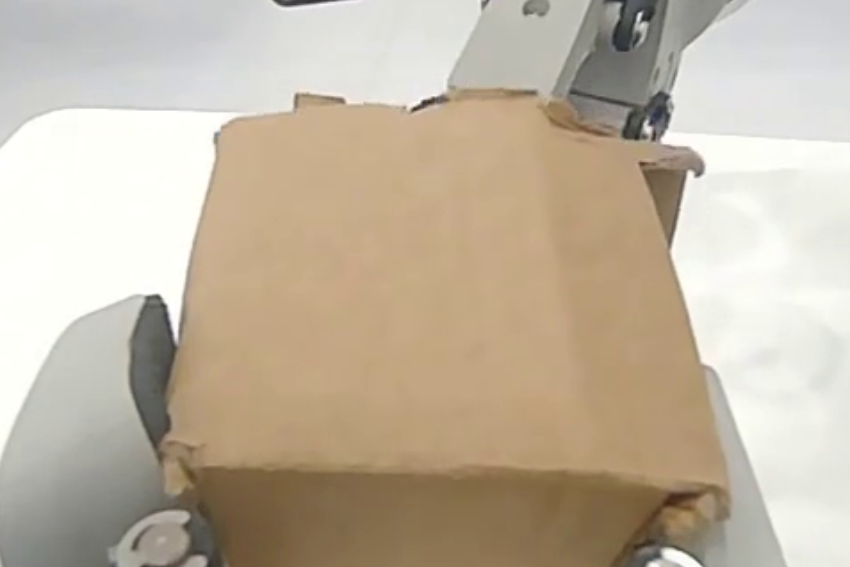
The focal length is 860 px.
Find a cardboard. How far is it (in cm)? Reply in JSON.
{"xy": [442, 387], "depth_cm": 9.7}
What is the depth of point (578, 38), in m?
0.18
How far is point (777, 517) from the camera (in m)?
0.33
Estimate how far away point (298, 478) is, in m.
0.09
